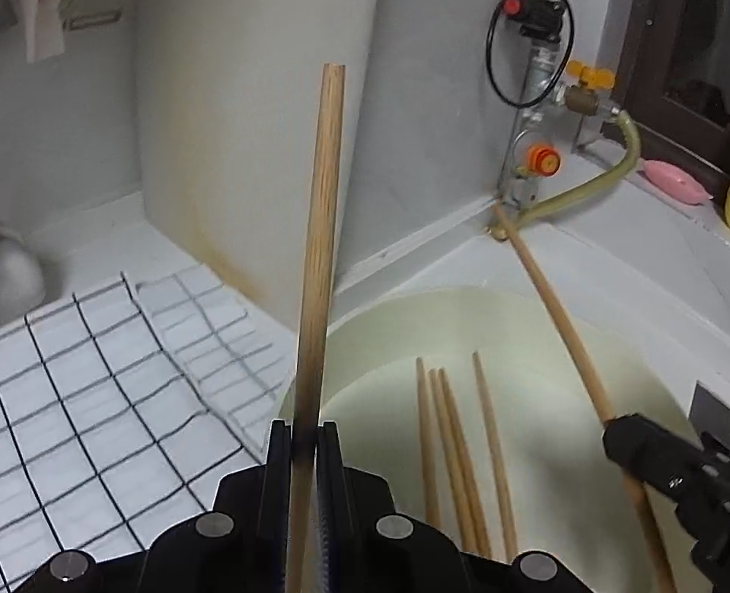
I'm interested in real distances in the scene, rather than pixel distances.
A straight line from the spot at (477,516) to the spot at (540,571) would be 211 millimeters long.
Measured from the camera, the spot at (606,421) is 166 millimeters away.
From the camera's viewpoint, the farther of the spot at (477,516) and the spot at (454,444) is the spot at (454,444).
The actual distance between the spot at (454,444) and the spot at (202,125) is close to 317 millimeters.
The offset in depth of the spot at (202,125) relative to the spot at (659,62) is -138 millimeters.
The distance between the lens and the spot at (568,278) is 537 millimeters.
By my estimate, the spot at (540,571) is 65 millimeters from the camera.
